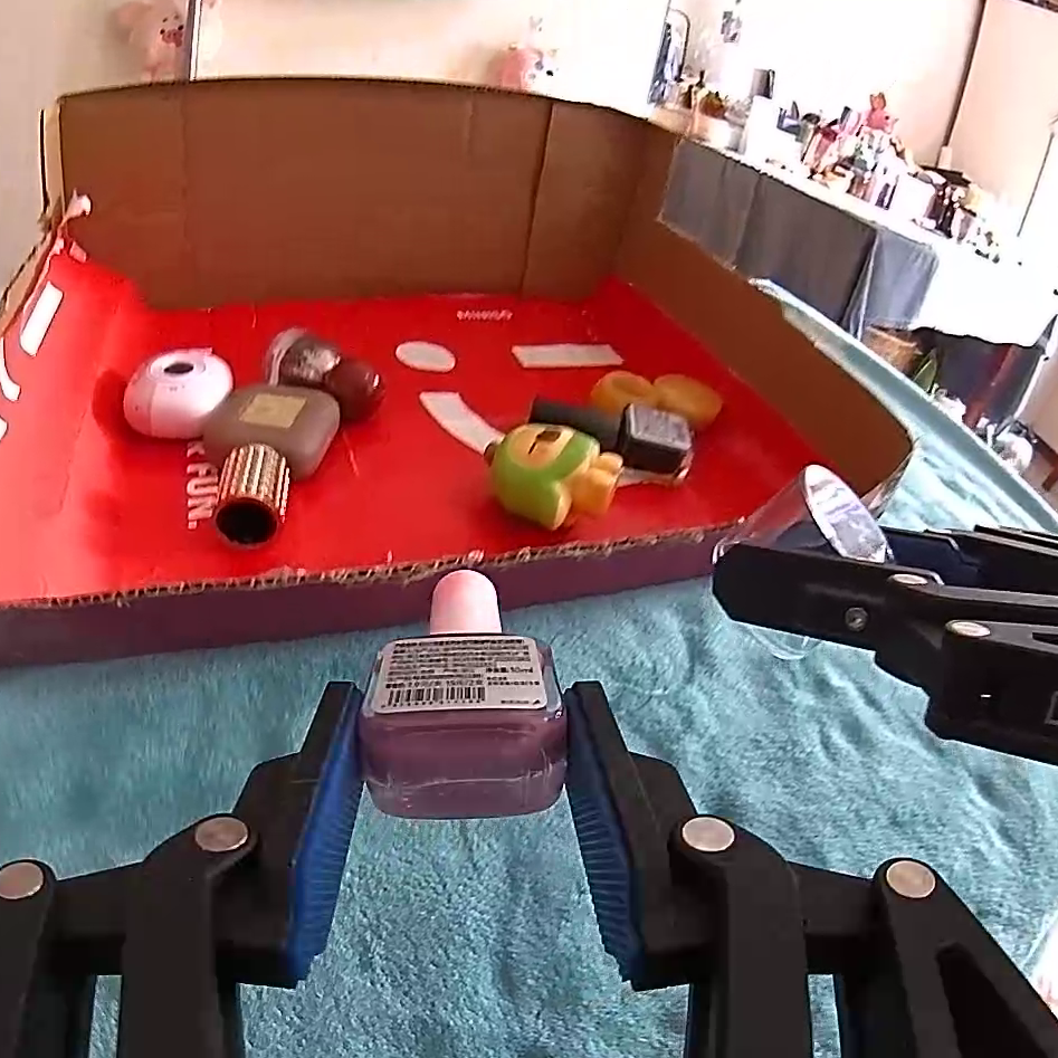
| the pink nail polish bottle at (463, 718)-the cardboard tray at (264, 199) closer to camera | pink nail polish bottle |
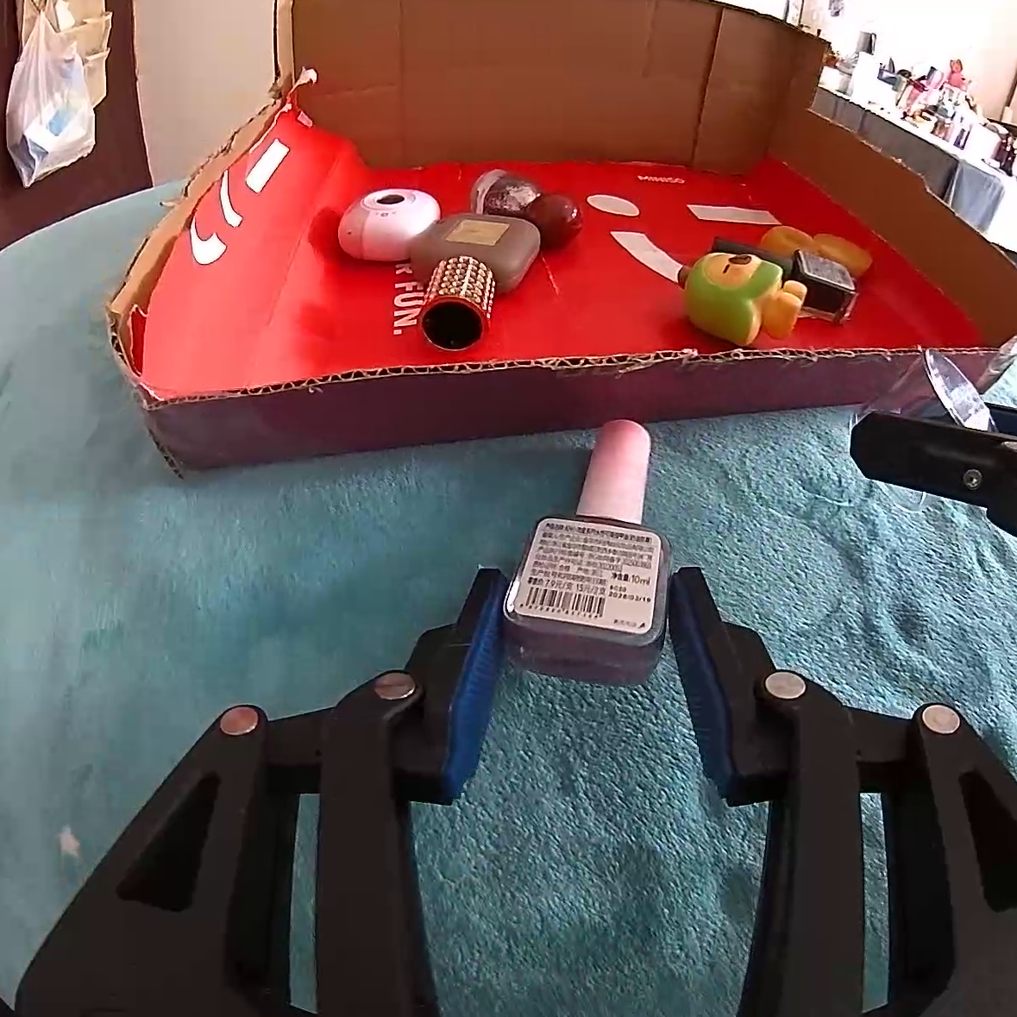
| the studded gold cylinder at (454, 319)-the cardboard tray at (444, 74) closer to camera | studded gold cylinder |
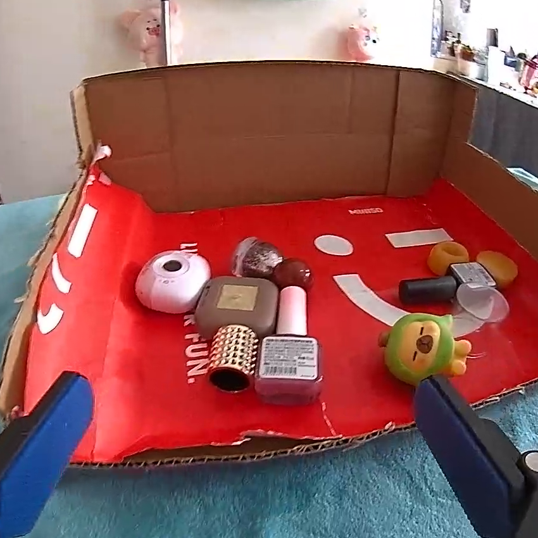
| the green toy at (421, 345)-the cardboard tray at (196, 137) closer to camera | green toy |
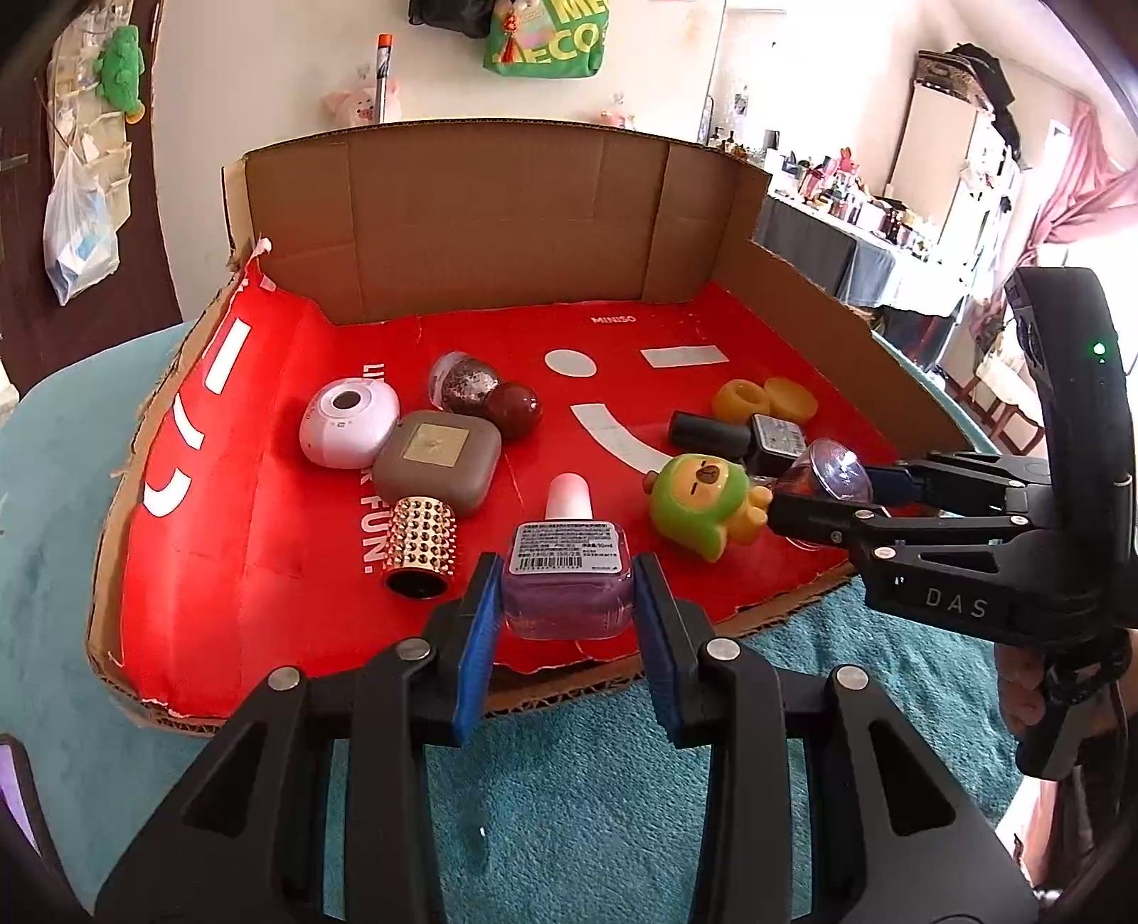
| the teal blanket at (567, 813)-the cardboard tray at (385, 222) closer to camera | teal blanket |
